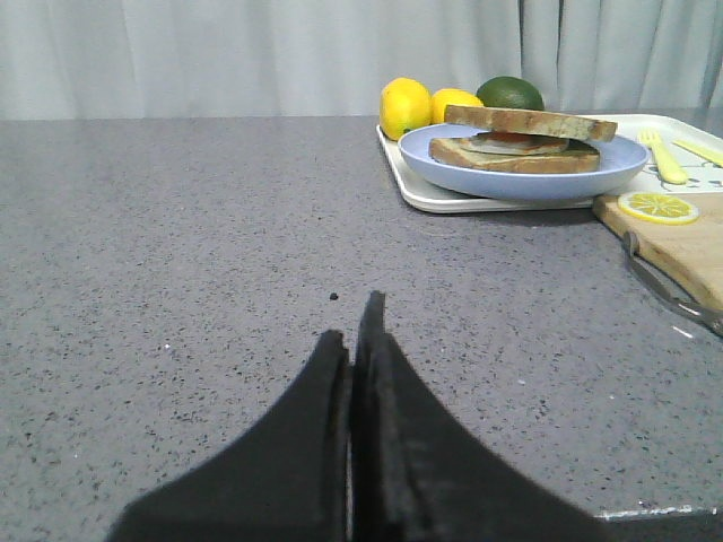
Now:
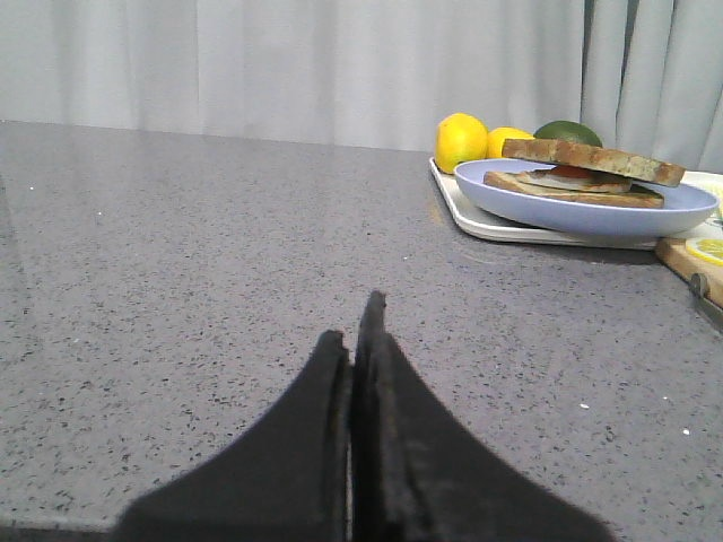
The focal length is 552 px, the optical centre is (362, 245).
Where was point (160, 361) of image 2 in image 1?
[121, 383]
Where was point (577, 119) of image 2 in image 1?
[518, 69]
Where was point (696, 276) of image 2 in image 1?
[627, 234]
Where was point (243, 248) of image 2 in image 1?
[195, 249]
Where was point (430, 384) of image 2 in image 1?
hidden
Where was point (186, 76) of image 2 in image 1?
[119, 58]
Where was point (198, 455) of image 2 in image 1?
[165, 478]
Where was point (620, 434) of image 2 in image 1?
[553, 406]
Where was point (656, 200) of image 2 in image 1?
[592, 156]
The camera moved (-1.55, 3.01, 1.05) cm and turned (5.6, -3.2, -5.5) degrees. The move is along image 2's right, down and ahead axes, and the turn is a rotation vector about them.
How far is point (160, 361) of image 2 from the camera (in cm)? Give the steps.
Same point in image 1: (121, 383)
Lens distortion: small
Without the rotation = (121, 383) rotated by (-5.6, 3.2, 5.5) degrees = (136, 415)
Parallax in y = 415 - 361 = 54 px
Pixels from centre = 415 - 245 = 170 px
Depth = (focal length · move down - pixels from centre · move ahead) / parallax = (552 · 3.01 - 170 · 1.05) / 54 = (1661.52 - 178.5) / 54 = 1483.02 / 54 = 27.5 cm
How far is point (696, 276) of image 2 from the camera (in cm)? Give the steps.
Same point in image 1: (627, 234)
Lens distortion: small
Without the rotation = (627, 234) rotated by (-5.6, 3.2, 5.5) degrees = (665, 316)
Parallax in y = 316 - 276 = 40 px
Pixels from centre = 316 - 245 = 71 px
Depth = (focal length · move down - pixels from centre · move ahead) / parallax = (552 · 3.01 - 71 · 1.05) / 40 = (1661.52 - 74.55) / 40 = 1586.97 / 40 = 39.7 cm
